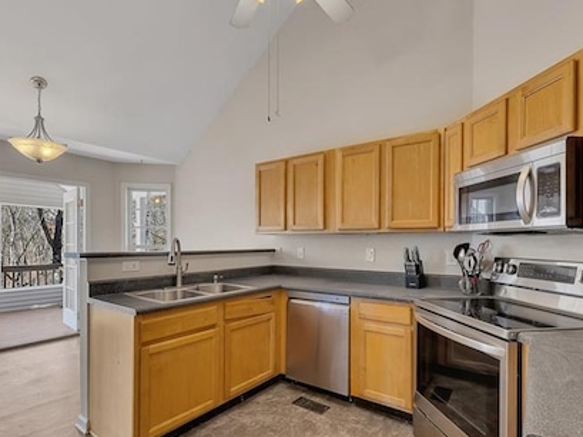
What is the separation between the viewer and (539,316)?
5.56ft

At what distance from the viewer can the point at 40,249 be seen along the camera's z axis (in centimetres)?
748

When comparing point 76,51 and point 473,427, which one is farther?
point 76,51

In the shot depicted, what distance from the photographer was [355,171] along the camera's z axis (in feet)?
9.75

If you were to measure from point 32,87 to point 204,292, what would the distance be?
2.78 meters

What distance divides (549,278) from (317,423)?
1722 millimetres

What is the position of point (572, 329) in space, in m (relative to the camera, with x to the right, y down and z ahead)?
(1.19, 0.47, 1.40)

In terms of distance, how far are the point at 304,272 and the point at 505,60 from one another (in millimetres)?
2447

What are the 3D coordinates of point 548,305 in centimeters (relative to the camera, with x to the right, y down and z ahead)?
(139, 48, 181)

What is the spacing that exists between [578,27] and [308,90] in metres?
2.32

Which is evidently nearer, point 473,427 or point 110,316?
point 473,427

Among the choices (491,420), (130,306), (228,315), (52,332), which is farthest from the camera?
(52,332)

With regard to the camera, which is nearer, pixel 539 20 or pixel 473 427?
pixel 473 427

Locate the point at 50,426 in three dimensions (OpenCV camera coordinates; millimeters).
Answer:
(-1632, 1427, 2362)

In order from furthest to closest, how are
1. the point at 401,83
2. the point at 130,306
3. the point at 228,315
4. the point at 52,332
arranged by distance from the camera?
the point at 52,332, the point at 401,83, the point at 228,315, the point at 130,306

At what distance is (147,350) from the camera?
2.00 metres

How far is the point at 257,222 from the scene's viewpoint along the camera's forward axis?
3654mm

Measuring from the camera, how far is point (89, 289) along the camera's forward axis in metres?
2.31

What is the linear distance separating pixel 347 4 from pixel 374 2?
3.94ft

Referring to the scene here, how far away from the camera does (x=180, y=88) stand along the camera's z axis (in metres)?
4.35

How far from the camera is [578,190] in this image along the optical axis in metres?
1.55

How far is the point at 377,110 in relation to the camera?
3282 mm

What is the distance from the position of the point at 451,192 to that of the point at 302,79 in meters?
2.16
